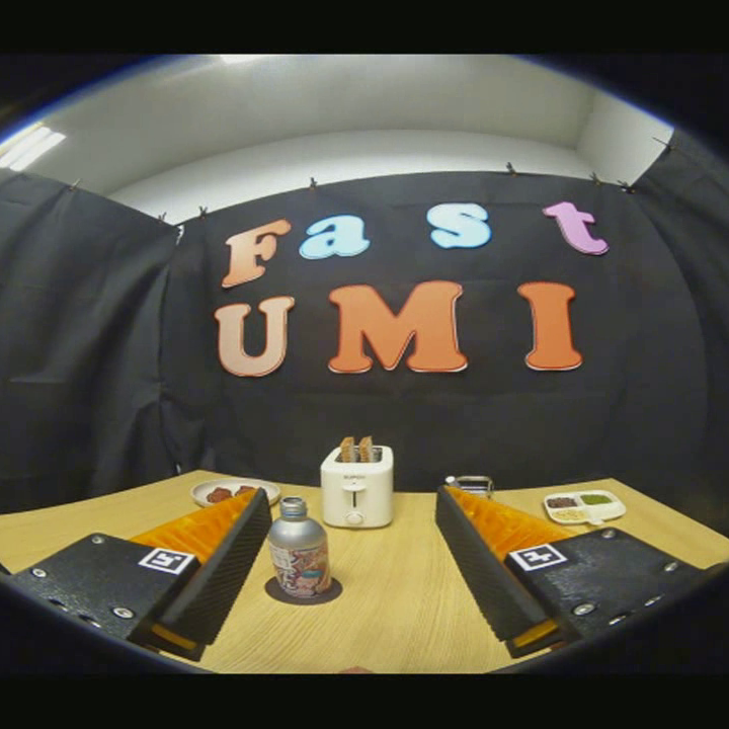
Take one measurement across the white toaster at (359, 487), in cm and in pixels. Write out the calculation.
Physical size ≈ 12.7 cm
Edge pixels: (321, 487), (392, 487)
Size in the image = 392 − 321 = 71 px
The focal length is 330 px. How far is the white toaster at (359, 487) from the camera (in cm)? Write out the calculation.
Depth = focal length × physical size ÷ size in the image = 330 × 12.7 ÷ 71 = 59.0 cm
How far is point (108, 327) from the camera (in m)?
0.847
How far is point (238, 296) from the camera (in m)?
1.035
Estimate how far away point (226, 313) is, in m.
1.046
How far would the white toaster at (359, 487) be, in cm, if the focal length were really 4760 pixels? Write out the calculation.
Depth = focal length × physical size ÷ size in the image = 4760 × 12.7 ÷ 71 = 851.4 cm
